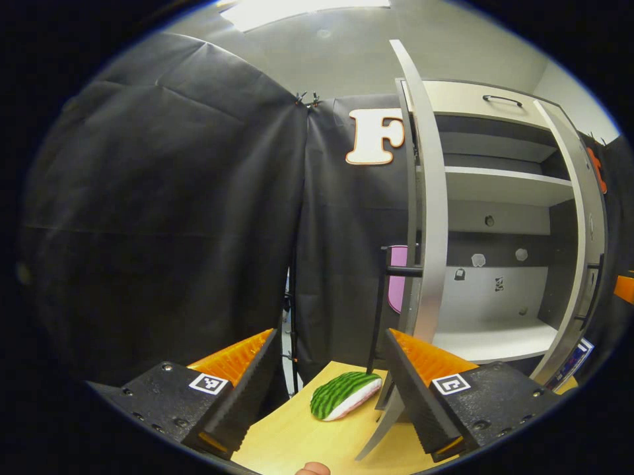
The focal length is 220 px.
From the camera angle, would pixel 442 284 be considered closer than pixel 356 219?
Yes

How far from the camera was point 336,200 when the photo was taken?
0.71m

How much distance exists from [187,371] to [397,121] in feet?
2.78

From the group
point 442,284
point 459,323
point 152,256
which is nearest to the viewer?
point 442,284

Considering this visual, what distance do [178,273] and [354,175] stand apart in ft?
2.04

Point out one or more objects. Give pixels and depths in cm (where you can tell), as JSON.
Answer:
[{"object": "wooden table", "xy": [300, 442]}, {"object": "watermelon-slice toy", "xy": [345, 394], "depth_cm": 45.9}]

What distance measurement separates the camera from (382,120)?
0.64m

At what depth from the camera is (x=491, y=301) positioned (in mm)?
456

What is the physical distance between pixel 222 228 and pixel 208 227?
36 millimetres

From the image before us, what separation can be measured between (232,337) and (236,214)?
34.3 cm

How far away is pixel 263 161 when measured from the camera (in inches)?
21.29

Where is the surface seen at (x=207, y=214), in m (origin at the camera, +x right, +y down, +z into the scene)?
(-0.233, -0.057, 0.405)

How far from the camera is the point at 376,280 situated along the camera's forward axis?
0.67 m

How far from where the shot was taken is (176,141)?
0.31 meters

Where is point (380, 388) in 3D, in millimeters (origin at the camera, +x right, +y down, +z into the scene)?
(201, 585, 517)

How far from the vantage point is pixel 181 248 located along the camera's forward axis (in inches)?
14.06

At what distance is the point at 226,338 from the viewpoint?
0.43 m

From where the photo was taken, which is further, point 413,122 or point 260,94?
point 260,94
